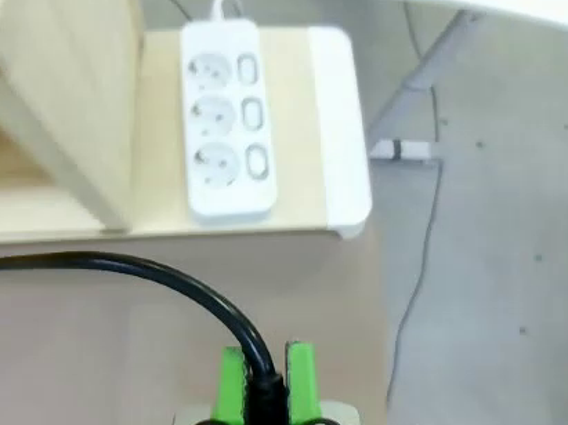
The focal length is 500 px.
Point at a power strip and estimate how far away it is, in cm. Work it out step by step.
Position in the image: (225, 120)
Edges: (184, 123), (270, 118)
Apparent span = sqrt((270 - 184)^2 + (123 - 118)^2) = 86 px
Physical span: about 7.0 cm
Distance from the camera = focal length * physical span / apparent span = 500 * 7.0 / 86 = 40.7 cm
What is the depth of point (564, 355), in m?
1.402
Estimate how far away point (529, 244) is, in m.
1.456
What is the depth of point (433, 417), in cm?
134.2
